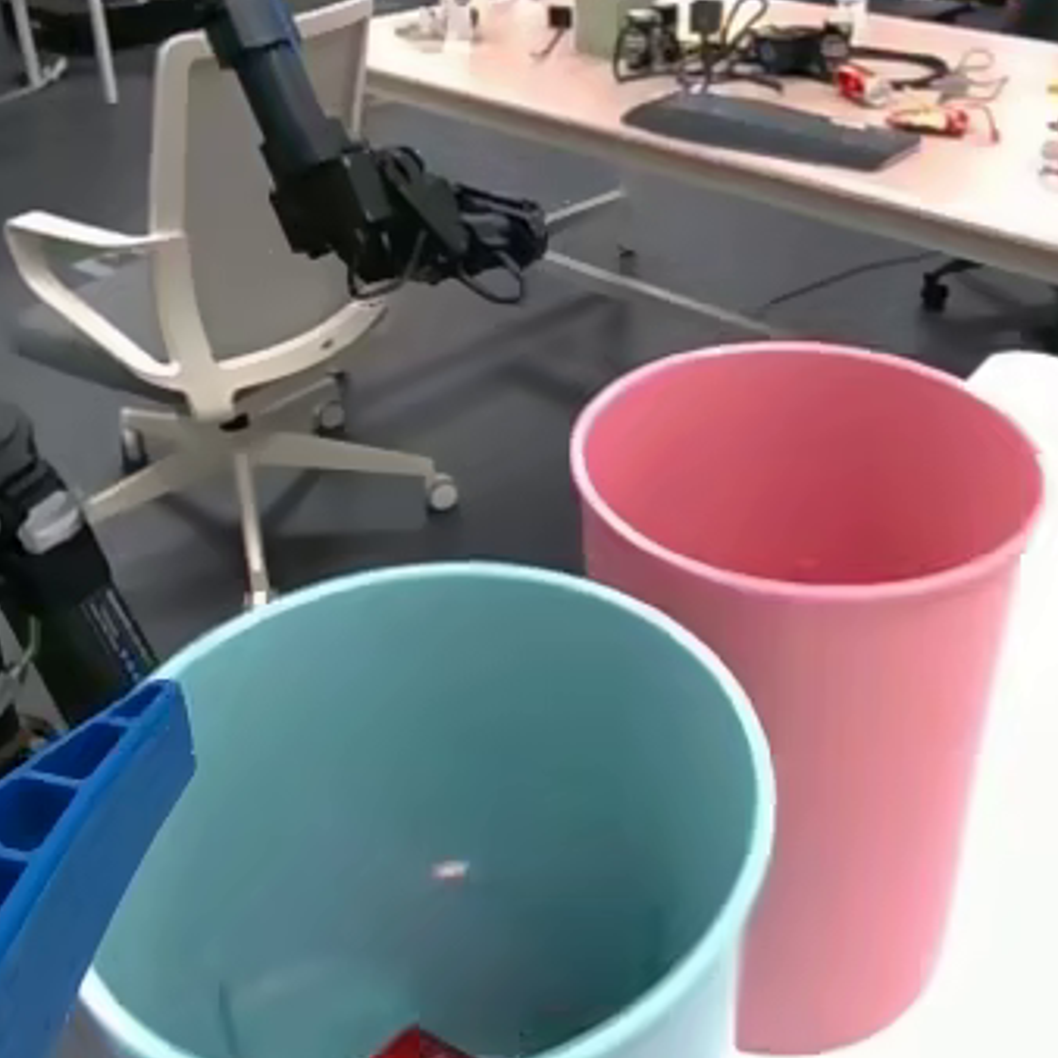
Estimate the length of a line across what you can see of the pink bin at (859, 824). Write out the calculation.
Physical size: about 26.5 cm
Edges: (788, 344), (889, 1026)
Size in pixels = sqrt((889 - 788)^2 + (1026 - 344)^2) = 689 px
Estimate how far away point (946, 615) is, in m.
0.368
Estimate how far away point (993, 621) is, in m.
0.389
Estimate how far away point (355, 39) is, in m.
1.891
